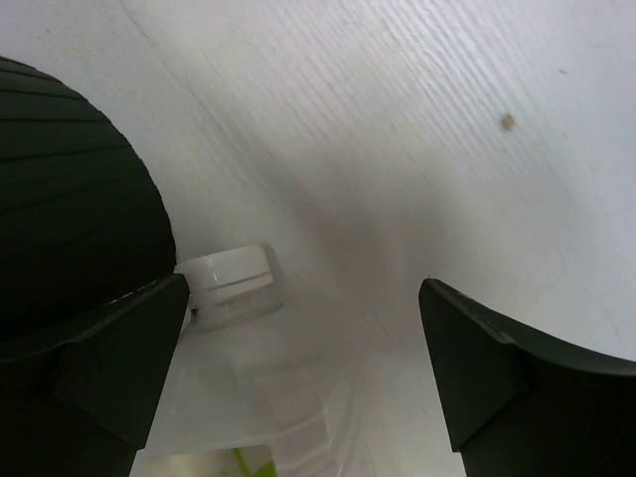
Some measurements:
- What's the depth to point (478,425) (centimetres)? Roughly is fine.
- Roughly 10 centimetres.
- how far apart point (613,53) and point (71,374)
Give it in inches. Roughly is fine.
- Roughly 8 inches.
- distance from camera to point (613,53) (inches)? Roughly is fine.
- Roughly 5 inches.
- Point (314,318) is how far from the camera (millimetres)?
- Roughly 193 millimetres.
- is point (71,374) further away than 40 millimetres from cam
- Yes.
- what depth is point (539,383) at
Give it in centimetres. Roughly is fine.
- Roughly 7 centimetres.
